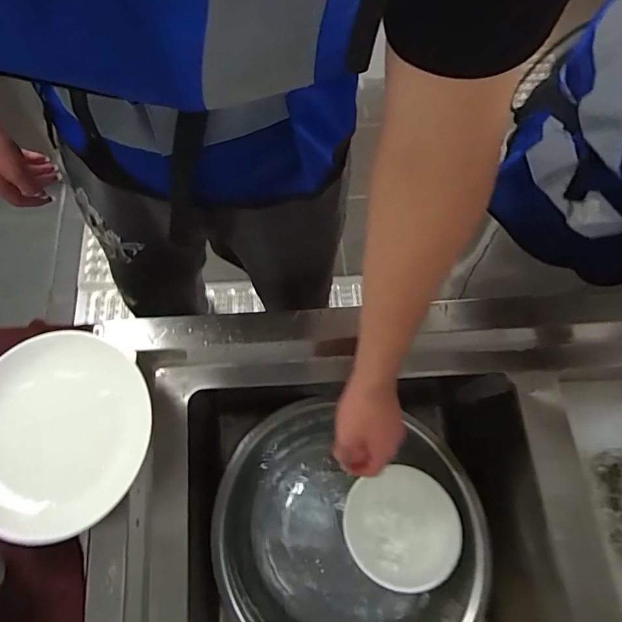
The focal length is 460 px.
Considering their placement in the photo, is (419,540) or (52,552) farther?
(419,540)

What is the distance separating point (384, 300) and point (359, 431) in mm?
160

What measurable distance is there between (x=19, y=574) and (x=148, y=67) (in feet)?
1.669

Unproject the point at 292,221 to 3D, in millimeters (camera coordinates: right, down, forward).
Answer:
(-26, -110, 559)

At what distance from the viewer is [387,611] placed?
2.083 feet

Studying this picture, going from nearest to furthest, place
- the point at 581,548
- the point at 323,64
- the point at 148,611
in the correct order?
1. the point at 323,64
2. the point at 148,611
3. the point at 581,548

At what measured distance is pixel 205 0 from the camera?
0.535 feet

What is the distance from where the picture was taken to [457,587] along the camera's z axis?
64.6cm

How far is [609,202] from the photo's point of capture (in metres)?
0.568

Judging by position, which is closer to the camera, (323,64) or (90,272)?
(323,64)

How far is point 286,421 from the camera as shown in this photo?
2.329ft

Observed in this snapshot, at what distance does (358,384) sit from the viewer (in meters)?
0.486

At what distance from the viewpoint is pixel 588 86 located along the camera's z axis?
1.695 ft

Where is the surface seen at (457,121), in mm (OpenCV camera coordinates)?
(85, -114, 282)

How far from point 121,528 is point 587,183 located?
65.0 centimetres

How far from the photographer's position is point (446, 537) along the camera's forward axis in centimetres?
64.9

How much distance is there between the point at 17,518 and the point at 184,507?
0.174 m

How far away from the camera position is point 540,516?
65.2 centimetres

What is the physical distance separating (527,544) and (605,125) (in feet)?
1.669

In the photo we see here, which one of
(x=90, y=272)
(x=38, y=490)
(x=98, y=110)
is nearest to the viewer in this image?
(x=98, y=110)

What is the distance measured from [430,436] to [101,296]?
3.524 ft

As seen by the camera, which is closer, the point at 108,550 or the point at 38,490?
the point at 38,490

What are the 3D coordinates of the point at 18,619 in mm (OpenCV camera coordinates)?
(-290, 303, 441)
